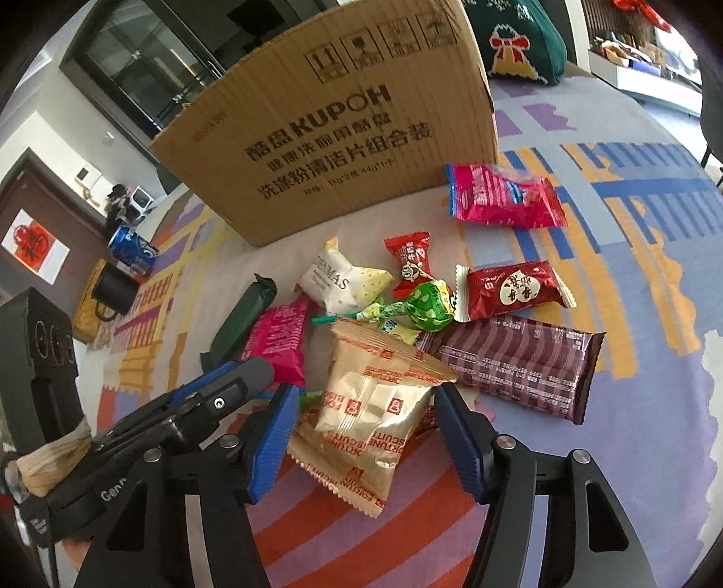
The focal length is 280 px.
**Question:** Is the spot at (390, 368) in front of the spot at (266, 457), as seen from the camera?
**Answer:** No.

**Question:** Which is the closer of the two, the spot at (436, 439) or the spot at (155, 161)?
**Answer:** The spot at (436, 439).

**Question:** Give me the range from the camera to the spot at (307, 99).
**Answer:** 5.0 in.

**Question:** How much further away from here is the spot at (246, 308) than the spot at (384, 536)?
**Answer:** 3.5 in.

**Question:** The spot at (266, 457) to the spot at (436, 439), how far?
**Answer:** 3.3 in.

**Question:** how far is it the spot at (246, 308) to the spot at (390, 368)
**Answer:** 5.0 in.

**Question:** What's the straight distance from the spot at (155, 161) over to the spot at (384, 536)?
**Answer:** 87.0 in.

